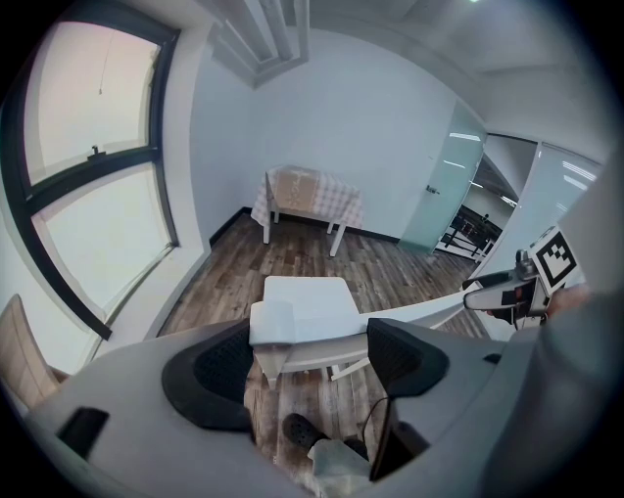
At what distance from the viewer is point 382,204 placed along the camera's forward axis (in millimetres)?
1881

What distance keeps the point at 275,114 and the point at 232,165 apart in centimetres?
74.2

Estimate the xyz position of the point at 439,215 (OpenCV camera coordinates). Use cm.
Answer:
(196.4, -51.8, 183.6)

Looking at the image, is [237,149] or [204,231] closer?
[204,231]

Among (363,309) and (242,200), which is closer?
(363,309)

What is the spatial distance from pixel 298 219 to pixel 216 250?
1120mm

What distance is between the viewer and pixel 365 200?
6.051ft

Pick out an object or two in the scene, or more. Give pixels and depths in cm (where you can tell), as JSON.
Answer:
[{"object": "table", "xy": [307, 189], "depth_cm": 114.5}, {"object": "chair seat", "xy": [307, 297]}, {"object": "glass door", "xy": [445, 178]}]

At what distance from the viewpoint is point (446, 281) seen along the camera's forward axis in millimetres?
1711

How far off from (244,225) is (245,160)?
2.599ft

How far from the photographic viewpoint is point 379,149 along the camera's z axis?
4.839ft

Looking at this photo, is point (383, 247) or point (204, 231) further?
point (383, 247)

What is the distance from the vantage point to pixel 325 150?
1.51 m

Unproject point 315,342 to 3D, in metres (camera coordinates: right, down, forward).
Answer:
(0.002, 0.056, 0.079)

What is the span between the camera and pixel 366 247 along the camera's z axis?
194.2cm

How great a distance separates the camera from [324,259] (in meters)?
1.52

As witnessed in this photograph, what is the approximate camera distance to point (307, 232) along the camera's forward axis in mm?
1887

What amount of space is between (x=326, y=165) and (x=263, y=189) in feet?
2.93
